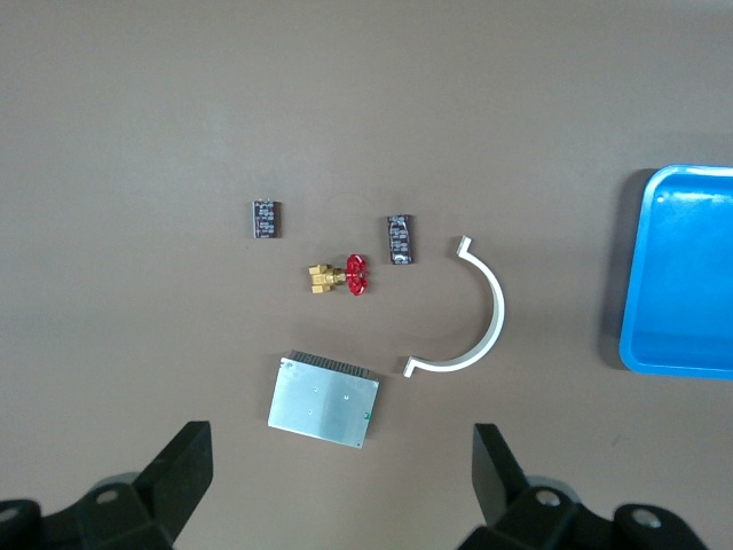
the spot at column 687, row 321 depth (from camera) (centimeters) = 58.2
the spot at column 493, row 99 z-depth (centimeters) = 54.6
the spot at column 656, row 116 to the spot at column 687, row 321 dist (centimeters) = 26.8
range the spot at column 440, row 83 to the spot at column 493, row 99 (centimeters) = 6.8
